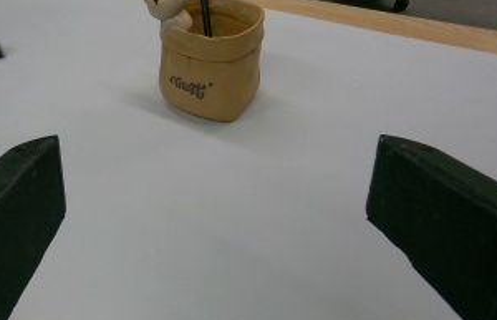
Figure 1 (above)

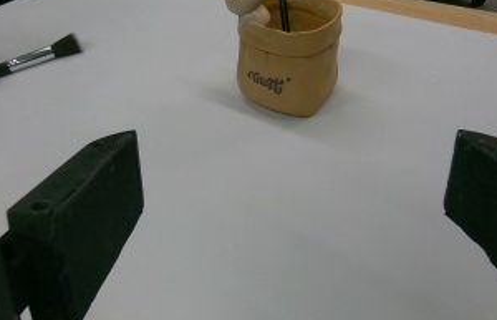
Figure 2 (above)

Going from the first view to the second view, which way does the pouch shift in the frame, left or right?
Right.
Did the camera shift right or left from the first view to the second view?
Left.
